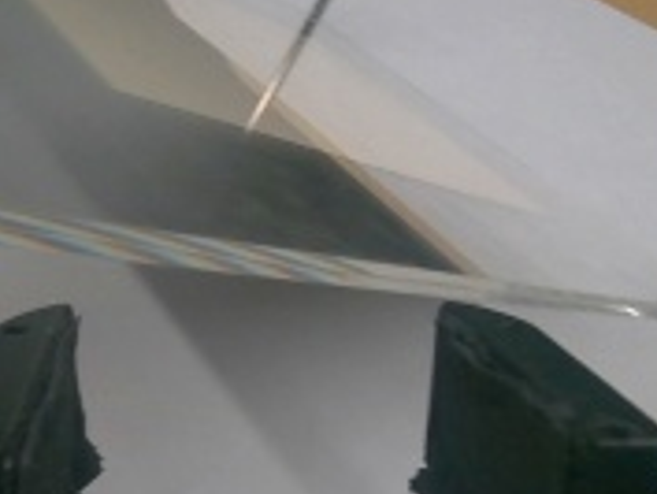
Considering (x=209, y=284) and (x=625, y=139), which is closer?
(x=209, y=284)

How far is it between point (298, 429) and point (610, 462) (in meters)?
0.177

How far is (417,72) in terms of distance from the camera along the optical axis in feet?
1.344

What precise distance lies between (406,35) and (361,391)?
238 mm

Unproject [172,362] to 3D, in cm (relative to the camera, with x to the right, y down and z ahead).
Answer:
(-5.0, 3.7, 25.2)

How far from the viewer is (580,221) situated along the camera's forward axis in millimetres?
340

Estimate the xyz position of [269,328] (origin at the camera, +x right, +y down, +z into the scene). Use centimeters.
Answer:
(-2.0, 2.7, 27.0)

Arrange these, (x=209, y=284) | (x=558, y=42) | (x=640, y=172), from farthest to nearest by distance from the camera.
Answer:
(x=558, y=42), (x=640, y=172), (x=209, y=284)

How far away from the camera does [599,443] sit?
72mm

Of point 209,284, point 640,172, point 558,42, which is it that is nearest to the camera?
point 209,284

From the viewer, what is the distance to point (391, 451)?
242 millimetres

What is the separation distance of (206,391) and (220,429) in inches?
0.56

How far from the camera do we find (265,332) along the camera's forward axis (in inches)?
10.54

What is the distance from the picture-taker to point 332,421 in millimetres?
246

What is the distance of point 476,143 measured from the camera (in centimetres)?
36.9

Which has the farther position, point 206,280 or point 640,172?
point 640,172

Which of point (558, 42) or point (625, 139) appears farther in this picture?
point (558, 42)

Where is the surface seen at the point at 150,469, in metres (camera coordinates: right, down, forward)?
(-0.051, 0.064, 0.222)

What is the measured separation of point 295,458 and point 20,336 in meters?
0.156

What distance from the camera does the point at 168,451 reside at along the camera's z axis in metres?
0.228

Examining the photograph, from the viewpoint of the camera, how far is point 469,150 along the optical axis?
0.365 meters

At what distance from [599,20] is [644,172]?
13.7cm

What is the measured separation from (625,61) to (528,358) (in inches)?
15.38
